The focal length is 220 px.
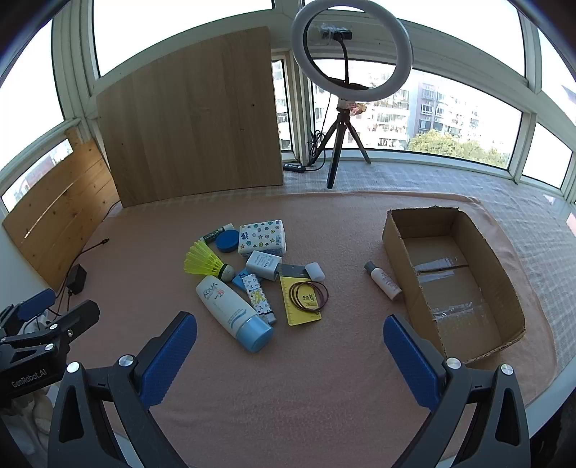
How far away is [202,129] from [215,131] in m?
0.036

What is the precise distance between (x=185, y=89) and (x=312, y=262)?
0.501 metres

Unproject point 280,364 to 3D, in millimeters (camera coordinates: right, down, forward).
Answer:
(-11, 143, 252)

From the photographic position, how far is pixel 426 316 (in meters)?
0.218

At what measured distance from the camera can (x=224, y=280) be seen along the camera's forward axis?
33.7cm

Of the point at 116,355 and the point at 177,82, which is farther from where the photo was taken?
the point at 177,82

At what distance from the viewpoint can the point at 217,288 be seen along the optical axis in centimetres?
30.7

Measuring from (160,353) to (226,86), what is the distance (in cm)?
53.3

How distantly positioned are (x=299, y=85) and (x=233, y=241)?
1.346 ft

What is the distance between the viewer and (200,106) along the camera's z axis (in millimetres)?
420

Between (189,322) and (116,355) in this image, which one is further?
(116,355)

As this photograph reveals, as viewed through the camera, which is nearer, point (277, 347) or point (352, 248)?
point (277, 347)

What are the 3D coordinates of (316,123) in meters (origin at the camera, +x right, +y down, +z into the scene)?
(0.074, -0.340, 0.526)

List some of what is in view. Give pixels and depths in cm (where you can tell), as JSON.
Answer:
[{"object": "open cardboard box", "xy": [502, 274]}, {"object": "small white bottle", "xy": [383, 280], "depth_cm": 30.0}, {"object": "yellow shuttlecock", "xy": [203, 264], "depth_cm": 33.0}, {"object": "white AQUA sunscreen bottle", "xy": [230, 309], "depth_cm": 28.1}, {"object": "patterned tissue pack", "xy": [263, 236], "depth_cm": 36.0}, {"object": "tripod", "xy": [341, 128], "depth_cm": 46.3}]

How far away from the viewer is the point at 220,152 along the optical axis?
49.0 cm

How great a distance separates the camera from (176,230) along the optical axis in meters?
0.460

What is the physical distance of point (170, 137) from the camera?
0.464 meters

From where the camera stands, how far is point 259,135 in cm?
46.5
